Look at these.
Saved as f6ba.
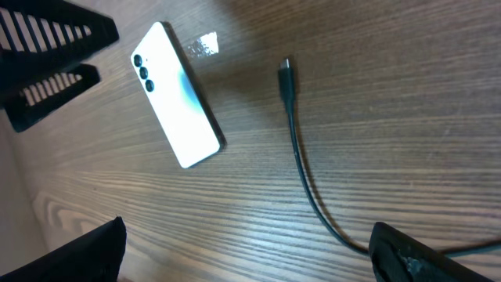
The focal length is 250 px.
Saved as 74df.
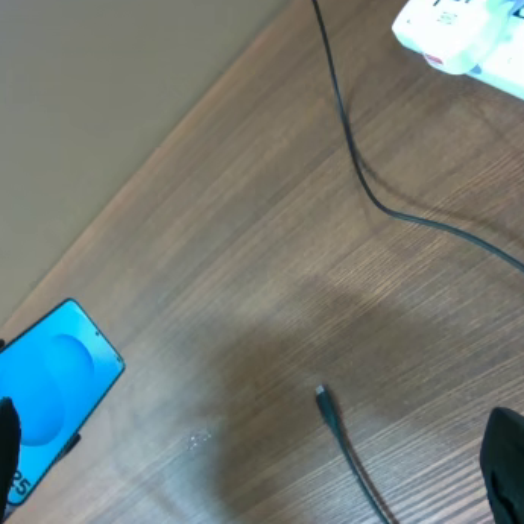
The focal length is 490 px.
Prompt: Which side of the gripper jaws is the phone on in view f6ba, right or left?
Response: Left.

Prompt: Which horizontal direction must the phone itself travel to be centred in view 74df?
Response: Right.

